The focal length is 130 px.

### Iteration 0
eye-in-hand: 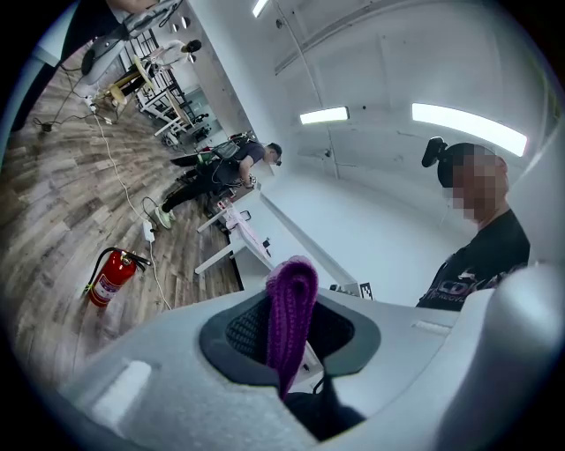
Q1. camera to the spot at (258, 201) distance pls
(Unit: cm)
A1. 382 centimetres

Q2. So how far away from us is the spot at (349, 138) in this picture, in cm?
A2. 220 centimetres


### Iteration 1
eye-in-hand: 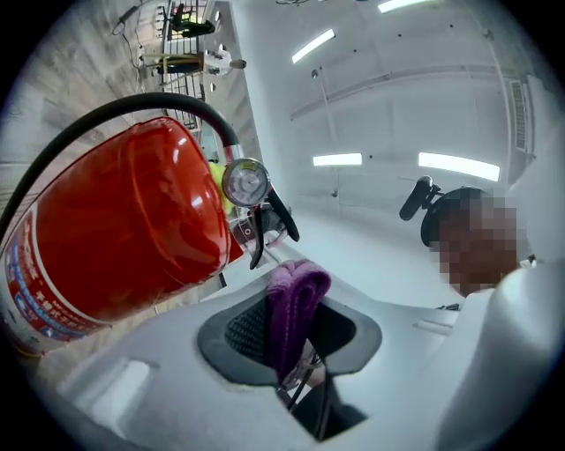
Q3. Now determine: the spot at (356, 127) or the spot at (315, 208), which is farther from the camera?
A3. The spot at (315, 208)

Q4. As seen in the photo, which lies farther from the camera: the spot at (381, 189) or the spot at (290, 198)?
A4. The spot at (290, 198)

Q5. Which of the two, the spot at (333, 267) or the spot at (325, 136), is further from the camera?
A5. The spot at (325, 136)

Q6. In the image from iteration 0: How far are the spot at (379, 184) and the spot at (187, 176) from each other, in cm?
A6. 401 centimetres

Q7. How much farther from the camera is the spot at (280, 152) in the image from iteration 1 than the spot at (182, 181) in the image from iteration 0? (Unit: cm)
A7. 135 centimetres

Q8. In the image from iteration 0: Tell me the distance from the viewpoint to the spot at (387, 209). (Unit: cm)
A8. 190 centimetres

